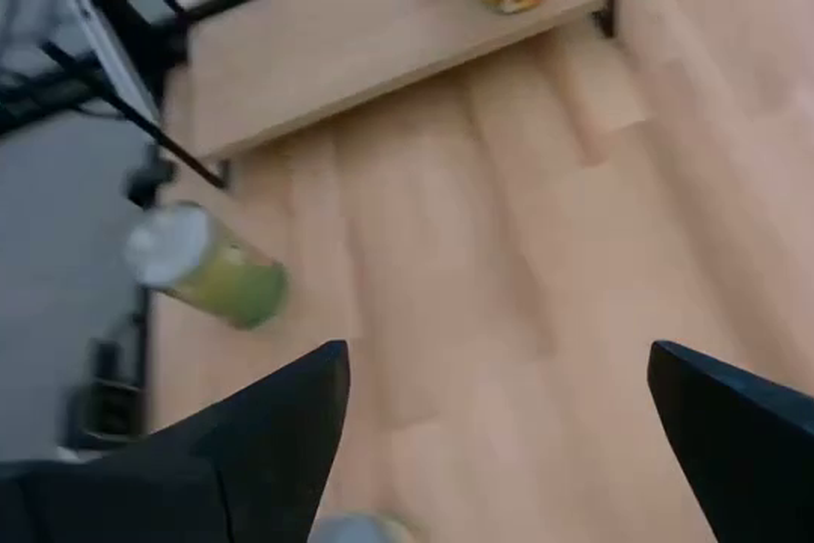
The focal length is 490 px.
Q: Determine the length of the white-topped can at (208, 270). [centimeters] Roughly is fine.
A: Looks like 12 centimeters.
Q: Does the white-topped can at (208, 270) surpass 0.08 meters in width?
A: no
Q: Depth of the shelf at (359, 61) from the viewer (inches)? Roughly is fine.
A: The shelf at (359, 61) sits about 18 inches away.
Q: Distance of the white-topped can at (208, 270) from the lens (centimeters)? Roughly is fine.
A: Close to 34 centimeters.
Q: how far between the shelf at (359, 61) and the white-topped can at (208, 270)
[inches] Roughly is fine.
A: About 9 inches apart.
